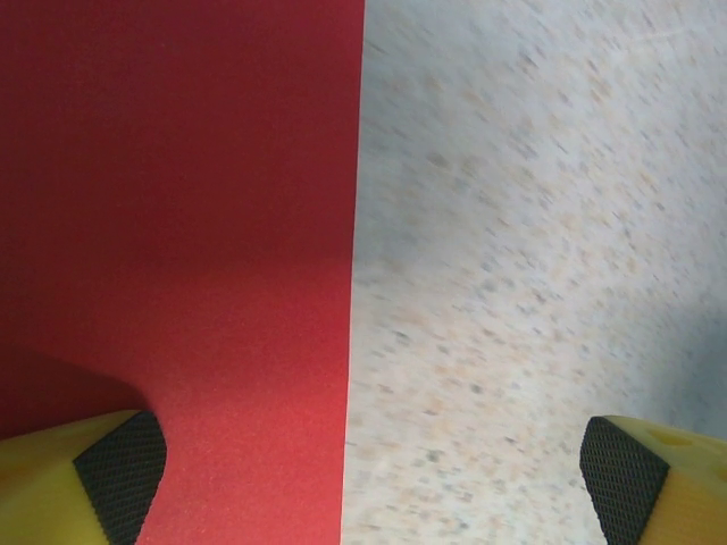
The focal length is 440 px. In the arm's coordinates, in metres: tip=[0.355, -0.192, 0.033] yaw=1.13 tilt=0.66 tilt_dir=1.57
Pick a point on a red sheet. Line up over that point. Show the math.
Red sheet: at (177, 164)
Where the gripper would land: (315, 390)
Error right in the picture ≈ -0.030 m
Error up in the picture ≈ 0.056 m
Picture right, in the arm's axes = (cos(yaw), sin(yaw)) = (cos(1.13), sin(1.13)) = (0.427, 0.904)
Picture up, in the arm's axes = (-sin(yaw), cos(yaw)) = (-0.904, 0.427)
Move = error right × picture right + error up × picture up = -0.030 × (0.427, 0.904) + 0.056 × (-0.904, 0.427) = (-0.063, -0.003) m
Target = tip + move = (0.355, -0.192) + (-0.063, -0.003) = (0.292, -0.195) m
Distance to move = √((-0.063)² + (-0.003)²) = 0.063 m
Lined up before moving (within 0.02 m)? 0.063 ≥ 0.02, so no
